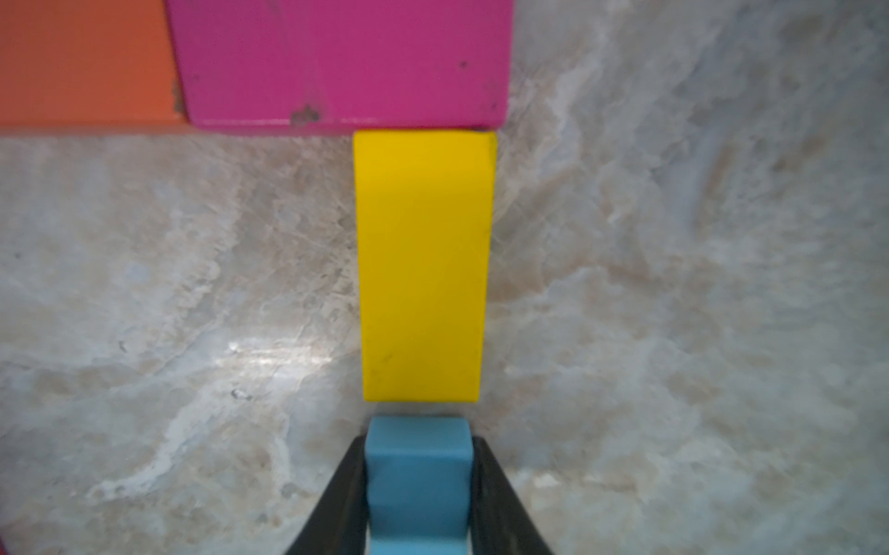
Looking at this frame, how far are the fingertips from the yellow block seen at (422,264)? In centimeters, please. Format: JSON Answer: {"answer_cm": 6.0}
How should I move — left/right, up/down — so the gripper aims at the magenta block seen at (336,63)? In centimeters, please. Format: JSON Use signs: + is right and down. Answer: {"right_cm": -1.8, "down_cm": -9.5}
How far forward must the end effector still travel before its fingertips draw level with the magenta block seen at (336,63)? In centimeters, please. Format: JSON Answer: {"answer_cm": 0.8}
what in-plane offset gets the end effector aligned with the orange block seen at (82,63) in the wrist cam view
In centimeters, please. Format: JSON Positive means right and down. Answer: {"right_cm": -6.6, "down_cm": -9.6}
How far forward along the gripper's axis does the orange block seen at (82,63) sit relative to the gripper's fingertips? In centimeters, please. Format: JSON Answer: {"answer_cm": 0.6}
